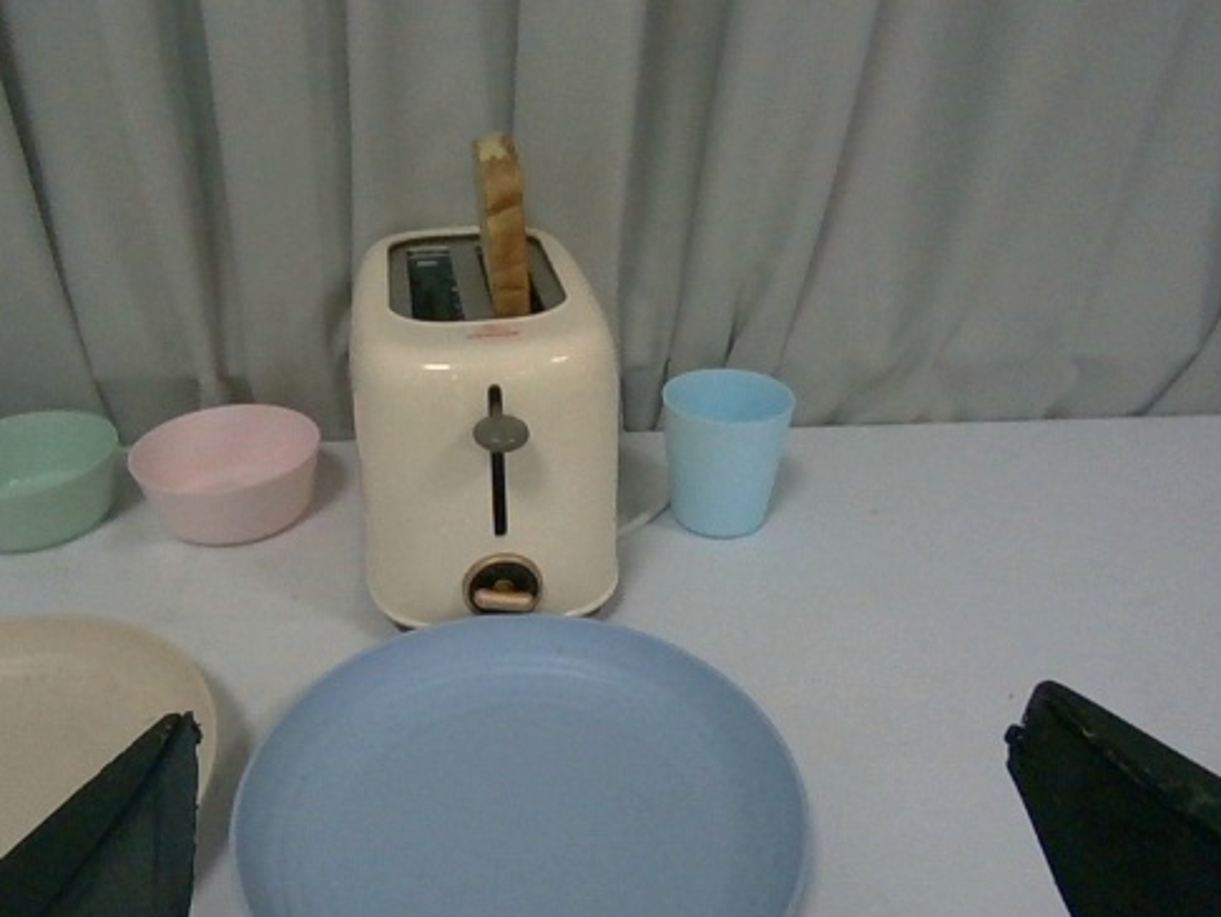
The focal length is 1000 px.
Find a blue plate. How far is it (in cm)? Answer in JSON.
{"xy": [516, 835], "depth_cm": 40.7}
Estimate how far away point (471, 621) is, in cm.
48.6
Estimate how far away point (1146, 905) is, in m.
0.080
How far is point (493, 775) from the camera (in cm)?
43.5
